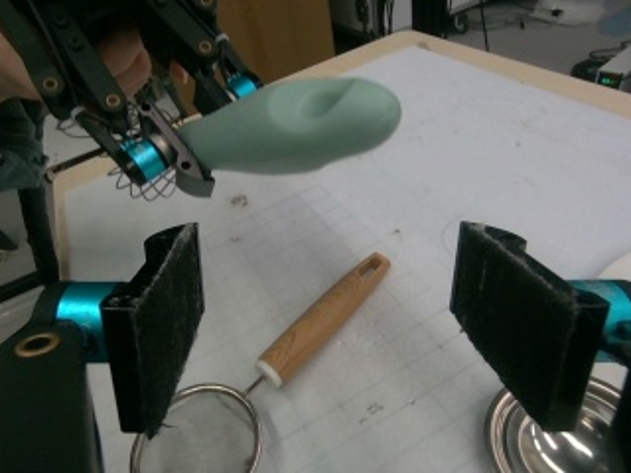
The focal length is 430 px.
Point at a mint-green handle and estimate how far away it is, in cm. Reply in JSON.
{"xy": [308, 123], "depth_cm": 9.8}
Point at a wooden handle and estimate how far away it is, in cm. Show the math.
Position in the image: (300, 341)
Edge pixels: (313, 304), (338, 329)
Size in pixels = sqrt((338 - 313)**2 + (329 - 304)**2) = 35 px
True size ~ 2.2 cm
Depth = focal length * true size / size in pixels = 430 * 2.2 / 35 = 27.0 cm
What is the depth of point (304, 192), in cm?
40.4
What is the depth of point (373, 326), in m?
0.28
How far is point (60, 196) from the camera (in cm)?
50.6
